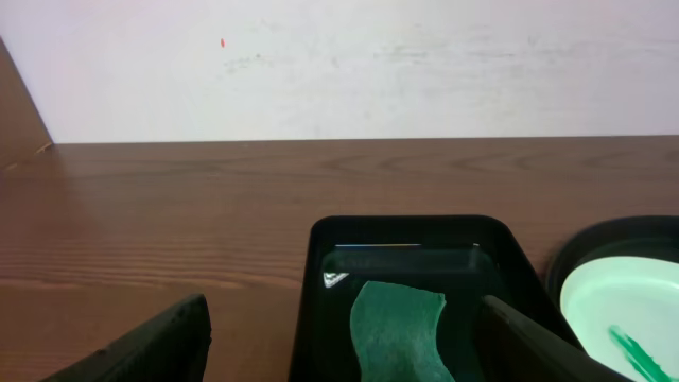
**Question:** how far till the fingertips are even with the rough green sponge at 395,309
**Answer:** 122 mm

**Question:** Depth estimate for the white plate at 621,290, please.
**Answer:** 297 mm

**Question:** What lateral correction lines the TCP up with the white plate at 621,290?
**Answer:** 243 mm to the right

**Question:** is the rough green sponge at 395,309 left of the jaws
(yes/no)
**Answer:** no

